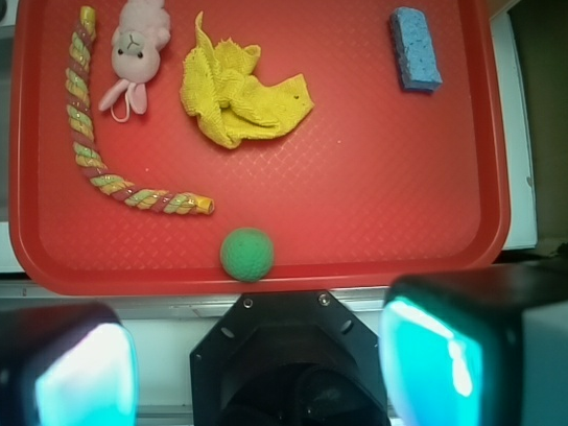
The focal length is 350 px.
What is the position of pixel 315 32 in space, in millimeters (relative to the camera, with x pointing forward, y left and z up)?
(296, -28, 158)

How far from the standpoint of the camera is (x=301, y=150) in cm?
29.2

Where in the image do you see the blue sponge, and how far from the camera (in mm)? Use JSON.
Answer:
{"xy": [416, 50], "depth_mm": 287}

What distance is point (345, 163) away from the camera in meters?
0.296

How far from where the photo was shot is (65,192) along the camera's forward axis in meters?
0.268

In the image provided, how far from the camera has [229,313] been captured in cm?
26.6

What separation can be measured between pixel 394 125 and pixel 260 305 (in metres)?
0.190

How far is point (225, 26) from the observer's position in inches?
11.28

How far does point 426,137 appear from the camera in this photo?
1.004 ft

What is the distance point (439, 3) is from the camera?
31.2cm

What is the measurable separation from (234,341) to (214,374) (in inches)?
1.16

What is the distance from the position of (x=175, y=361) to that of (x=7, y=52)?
0.311 meters

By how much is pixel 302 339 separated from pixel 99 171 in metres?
0.202

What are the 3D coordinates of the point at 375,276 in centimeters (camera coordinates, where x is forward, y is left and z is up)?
(28.2, -7.3, -5.1)

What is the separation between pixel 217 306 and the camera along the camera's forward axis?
28.2cm

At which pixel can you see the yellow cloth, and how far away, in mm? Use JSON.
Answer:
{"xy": [240, 96], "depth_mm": 258}
